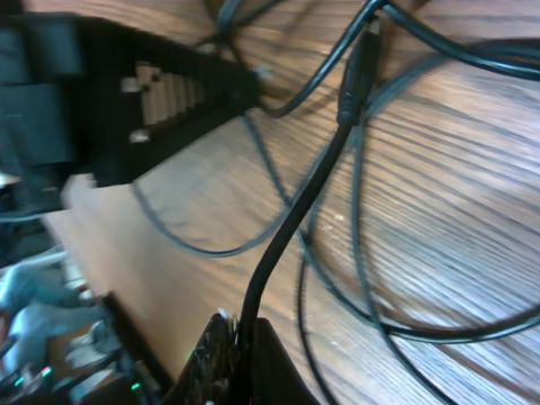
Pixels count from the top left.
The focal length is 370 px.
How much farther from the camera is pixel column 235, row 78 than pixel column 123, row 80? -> ~29 mm
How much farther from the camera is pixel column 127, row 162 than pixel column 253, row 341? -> ~73 mm
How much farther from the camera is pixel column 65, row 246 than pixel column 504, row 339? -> ~461 mm
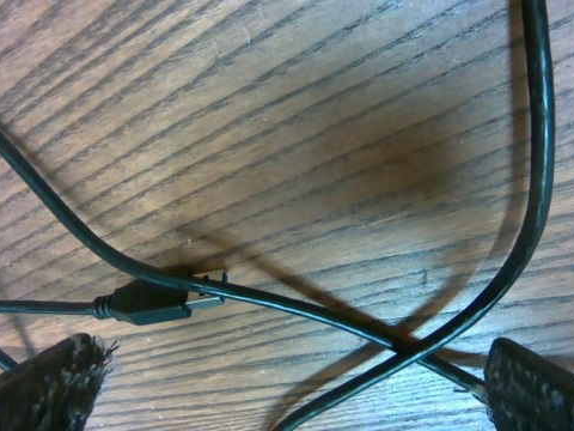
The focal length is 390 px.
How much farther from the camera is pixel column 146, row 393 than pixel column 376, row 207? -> ~43 mm
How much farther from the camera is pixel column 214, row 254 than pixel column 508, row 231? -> ~24 mm
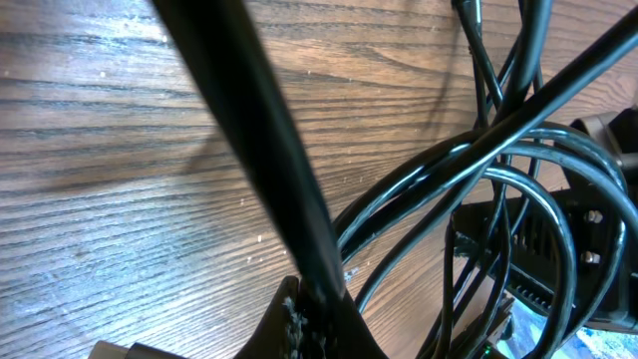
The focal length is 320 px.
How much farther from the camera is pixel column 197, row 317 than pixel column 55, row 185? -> ~51 mm
